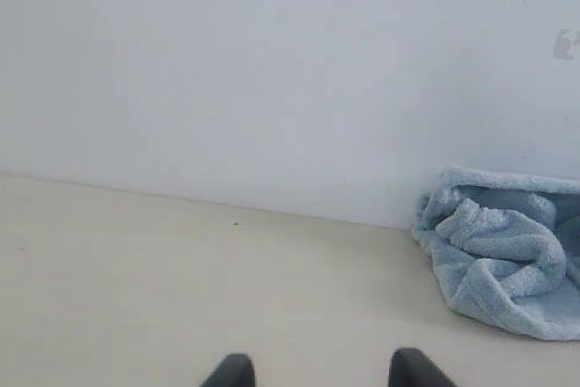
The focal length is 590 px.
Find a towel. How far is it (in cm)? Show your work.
Location: (547, 259)
Opposite edges: (553, 339), (570, 181)
Apparent span = √((570 − 553)² + (339 − 181)²) = 159 px
True span ≈ 15.0 cm
Depth = focal length × true span / apparent span = 590 × 15.0 / 159 = 55.7 cm
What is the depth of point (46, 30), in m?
0.59
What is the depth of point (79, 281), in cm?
49.4
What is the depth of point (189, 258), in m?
0.56
